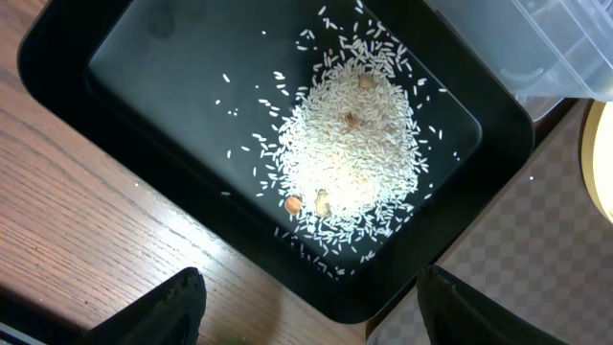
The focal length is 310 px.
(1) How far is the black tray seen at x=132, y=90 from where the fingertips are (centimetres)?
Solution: roughly 19.3 centimetres
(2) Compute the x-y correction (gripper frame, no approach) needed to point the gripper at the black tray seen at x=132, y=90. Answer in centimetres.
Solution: 12.2 centimetres to the left, 2.9 centimetres up
